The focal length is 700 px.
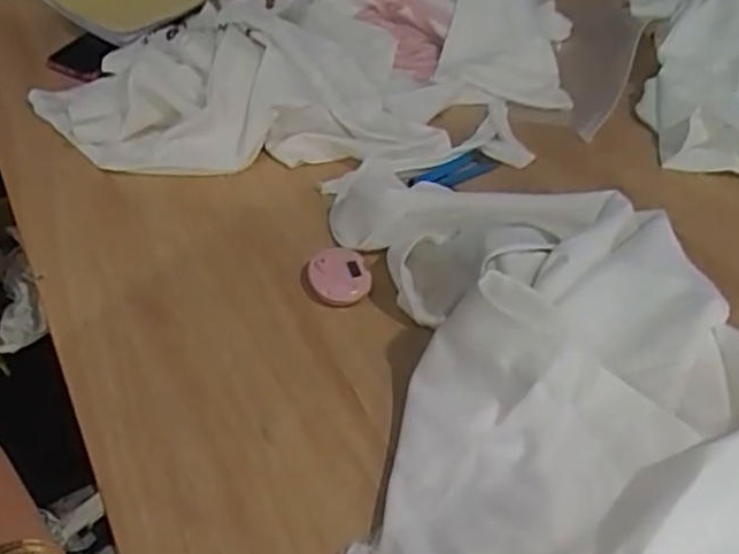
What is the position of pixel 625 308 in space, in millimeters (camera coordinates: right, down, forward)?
(173, 21, 479)

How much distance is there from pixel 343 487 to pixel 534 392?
0.138 metres

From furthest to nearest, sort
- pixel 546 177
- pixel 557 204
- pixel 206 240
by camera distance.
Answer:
pixel 546 177, pixel 206 240, pixel 557 204

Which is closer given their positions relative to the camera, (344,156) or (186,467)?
(186,467)

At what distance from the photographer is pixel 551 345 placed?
45.5 cm

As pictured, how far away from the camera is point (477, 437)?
45.0 centimetres

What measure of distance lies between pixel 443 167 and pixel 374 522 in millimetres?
361

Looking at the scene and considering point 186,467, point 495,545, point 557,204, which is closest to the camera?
point 495,545

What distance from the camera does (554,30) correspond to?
849 millimetres

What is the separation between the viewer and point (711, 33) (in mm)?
758

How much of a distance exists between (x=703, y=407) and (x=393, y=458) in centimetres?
20.3

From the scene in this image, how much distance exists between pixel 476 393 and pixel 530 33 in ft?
1.726

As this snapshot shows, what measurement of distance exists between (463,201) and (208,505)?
30.6 cm

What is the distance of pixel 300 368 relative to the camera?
1.712 feet

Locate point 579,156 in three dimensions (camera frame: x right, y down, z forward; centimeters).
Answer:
(21.1, -12.1, 70.9)

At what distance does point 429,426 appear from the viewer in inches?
18.09

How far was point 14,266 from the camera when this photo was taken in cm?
104.8

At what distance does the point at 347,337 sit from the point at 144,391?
157 mm

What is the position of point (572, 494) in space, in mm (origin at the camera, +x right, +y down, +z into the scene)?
(123, 132, 429)

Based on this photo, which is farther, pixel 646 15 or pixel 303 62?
pixel 646 15

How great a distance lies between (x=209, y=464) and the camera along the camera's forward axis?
18.14 inches

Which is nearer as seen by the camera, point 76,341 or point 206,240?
point 76,341

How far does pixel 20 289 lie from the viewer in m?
1.014
